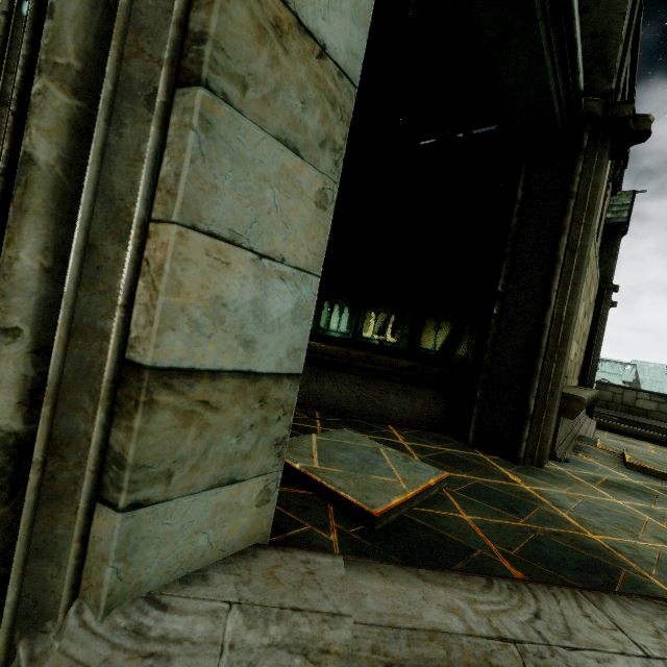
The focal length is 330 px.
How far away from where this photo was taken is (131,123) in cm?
74

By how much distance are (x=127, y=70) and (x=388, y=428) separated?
3.92 metres

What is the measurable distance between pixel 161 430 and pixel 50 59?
0.79 metres

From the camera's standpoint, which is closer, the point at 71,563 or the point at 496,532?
the point at 71,563

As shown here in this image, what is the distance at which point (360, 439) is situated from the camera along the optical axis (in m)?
3.07

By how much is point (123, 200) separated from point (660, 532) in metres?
3.97

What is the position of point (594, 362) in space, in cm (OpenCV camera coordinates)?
(756, 83, 966)

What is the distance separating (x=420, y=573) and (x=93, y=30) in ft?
5.28

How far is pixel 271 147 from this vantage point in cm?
85

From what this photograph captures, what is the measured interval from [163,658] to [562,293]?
4.27m

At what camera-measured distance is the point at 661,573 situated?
1983mm

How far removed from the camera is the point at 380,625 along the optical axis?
0.82m

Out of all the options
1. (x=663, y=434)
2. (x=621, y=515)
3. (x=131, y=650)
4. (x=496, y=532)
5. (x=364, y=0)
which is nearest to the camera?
(x=131, y=650)

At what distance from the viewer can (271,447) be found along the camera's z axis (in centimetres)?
101

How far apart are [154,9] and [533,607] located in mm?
1832

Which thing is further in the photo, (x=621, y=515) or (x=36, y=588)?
(x=621, y=515)

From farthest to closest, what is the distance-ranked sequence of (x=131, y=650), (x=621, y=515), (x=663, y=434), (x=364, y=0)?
(x=663, y=434) → (x=621, y=515) → (x=364, y=0) → (x=131, y=650)

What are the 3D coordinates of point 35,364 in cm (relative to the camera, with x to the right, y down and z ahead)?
(-63, 7, 71)

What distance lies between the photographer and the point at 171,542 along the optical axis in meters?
0.81

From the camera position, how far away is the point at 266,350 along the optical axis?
3.09ft

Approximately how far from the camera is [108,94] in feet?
2.31

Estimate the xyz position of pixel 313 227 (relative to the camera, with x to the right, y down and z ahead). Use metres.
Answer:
(-0.06, -0.32, 1.00)

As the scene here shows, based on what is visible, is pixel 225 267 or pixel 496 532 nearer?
pixel 225 267
